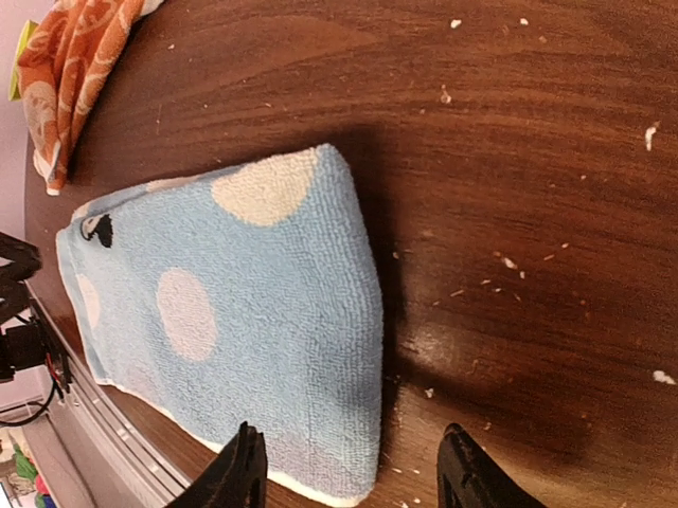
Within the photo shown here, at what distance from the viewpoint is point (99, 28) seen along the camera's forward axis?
0.205m

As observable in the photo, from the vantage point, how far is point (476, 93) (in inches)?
3.67

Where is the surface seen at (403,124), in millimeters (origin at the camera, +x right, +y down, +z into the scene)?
(18, -40, 106)

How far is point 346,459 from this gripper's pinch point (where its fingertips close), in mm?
26

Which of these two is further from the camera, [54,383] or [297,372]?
[54,383]

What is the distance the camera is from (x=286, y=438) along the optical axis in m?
0.124

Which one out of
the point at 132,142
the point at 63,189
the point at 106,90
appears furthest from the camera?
the point at 63,189

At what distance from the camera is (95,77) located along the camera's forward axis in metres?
0.199

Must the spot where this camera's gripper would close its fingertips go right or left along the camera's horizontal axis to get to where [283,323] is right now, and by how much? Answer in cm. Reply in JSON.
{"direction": "left", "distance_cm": 2.2}

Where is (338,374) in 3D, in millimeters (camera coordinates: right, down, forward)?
(-2, 38, 109)

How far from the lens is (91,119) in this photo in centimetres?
23.6

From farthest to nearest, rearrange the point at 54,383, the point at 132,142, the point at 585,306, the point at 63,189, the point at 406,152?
the point at 54,383
the point at 63,189
the point at 132,142
the point at 406,152
the point at 585,306

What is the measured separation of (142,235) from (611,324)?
0.616 ft

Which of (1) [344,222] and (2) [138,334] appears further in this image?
(2) [138,334]

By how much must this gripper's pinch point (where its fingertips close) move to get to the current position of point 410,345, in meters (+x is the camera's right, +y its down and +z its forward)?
(0.020, -0.024, 0.021)

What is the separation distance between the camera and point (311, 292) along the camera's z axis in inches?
4.29

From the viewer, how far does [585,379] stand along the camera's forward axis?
8.4cm

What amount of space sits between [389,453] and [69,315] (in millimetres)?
375

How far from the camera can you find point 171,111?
16.9 cm

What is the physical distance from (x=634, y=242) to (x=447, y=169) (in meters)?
0.058

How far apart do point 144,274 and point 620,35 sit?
0.215 m

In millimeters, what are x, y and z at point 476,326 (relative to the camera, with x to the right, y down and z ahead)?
(39, 22, 101)

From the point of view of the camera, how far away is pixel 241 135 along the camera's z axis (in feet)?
0.466

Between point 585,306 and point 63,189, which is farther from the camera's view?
point 63,189

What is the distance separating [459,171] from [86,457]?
632mm

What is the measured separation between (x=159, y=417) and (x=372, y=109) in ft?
0.796

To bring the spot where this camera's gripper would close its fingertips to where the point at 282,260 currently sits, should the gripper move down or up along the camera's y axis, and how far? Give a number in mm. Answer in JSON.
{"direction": "up", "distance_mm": 52}
